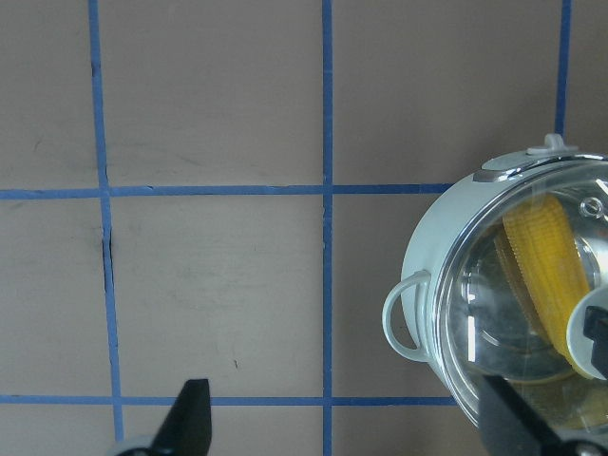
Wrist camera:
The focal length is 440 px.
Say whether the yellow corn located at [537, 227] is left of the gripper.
nope
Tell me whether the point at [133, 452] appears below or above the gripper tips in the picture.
below
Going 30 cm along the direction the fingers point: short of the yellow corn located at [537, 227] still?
nope
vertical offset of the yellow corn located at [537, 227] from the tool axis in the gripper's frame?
3.6 cm up
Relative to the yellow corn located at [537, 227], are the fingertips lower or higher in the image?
lower
